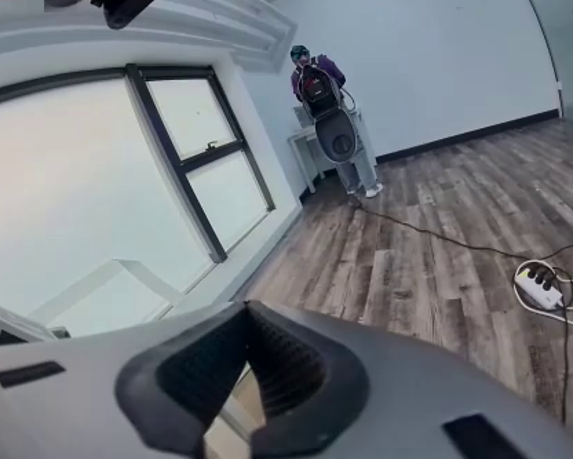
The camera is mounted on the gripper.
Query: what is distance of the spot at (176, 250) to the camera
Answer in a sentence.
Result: From where the picture was taken, the spot at (176, 250) is about 1.350 meters away.
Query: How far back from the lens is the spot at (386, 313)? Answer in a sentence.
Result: The z-distance from the camera to the spot at (386, 313) is 0.825 meters.
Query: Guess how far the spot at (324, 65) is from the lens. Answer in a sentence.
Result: The z-distance from the camera to the spot at (324, 65) is 1.485 meters.
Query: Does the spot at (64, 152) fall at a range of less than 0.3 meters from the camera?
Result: Nope.
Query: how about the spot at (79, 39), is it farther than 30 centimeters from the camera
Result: Yep.
